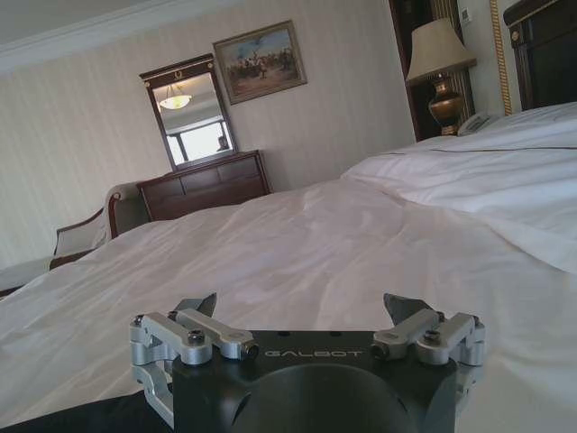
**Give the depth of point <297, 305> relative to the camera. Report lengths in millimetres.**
Approximately 465 millimetres

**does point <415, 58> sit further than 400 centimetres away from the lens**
No

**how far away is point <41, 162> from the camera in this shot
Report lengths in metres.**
Approximately 3.618 metres

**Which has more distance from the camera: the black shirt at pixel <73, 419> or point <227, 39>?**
Point <227, 39>

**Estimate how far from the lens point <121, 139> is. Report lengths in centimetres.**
Approximately 357.6 centimetres

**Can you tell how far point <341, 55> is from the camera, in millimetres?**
Approximately 3431 millimetres

